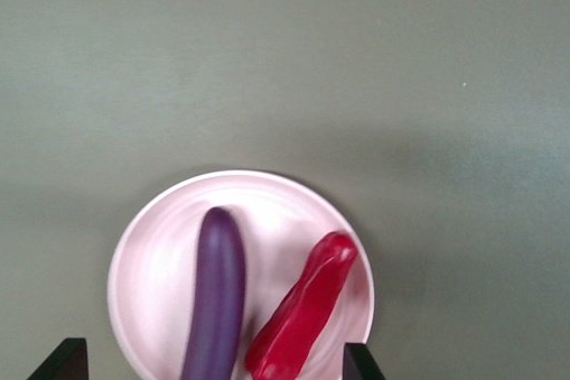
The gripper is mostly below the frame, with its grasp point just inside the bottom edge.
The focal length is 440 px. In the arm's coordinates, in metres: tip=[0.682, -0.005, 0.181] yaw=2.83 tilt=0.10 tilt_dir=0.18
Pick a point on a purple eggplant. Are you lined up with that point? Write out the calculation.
Purple eggplant: at (218, 307)
Where the gripper would land: (246, 263)
Error right in the picture ≈ -0.019 m
Error up in the picture ≈ -0.028 m
Picture right, in the arm's axes = (cos(yaw), sin(yaw)) = (cos(2.83), sin(2.83)) = (-0.952, 0.307)
Picture up, in the arm's axes = (-sin(yaw), cos(yaw)) = (-0.307, -0.952)
Move = error right × picture right + error up × picture up = -0.019 × (-0.952, 0.307) + (-0.028) × (-0.307, -0.952) = (0.027, 0.021) m
Target = tip + move = (0.682, -0.005) + (0.027, 0.021) = (0.709, 0.016) m
Distance to move = √(0.027² + 0.021²) = 0.034 m
Lined up (within 0.02 m)? 0.034 ≥ 0.02, so no
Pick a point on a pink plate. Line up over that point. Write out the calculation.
Pink plate: at (282, 218)
Where the gripper would land: (246, 263)
Error right in the picture ≈ 0.027 m
Error up in the picture ≈ 0.029 m
Picture right, in the arm's axes = (cos(yaw), sin(yaw)) = (cos(2.83), sin(2.83)) = (-0.952, 0.307)
Picture up, in the arm's axes = (-sin(yaw), cos(yaw)) = (-0.307, -0.952)
Move = error right × picture right + error up × picture up = 0.027 × (-0.952, 0.307) + 0.029 × (-0.307, -0.952) = (-0.035, -0.019) m
Target = tip + move = (0.682, -0.005) + (-0.035, -0.019) = (0.647, -0.024) m
Distance to move = √((-0.035)² + (-0.019)²) = 0.040 m
Already lined up (within 0.02 m)? 0.040 ≥ 0.02, so no
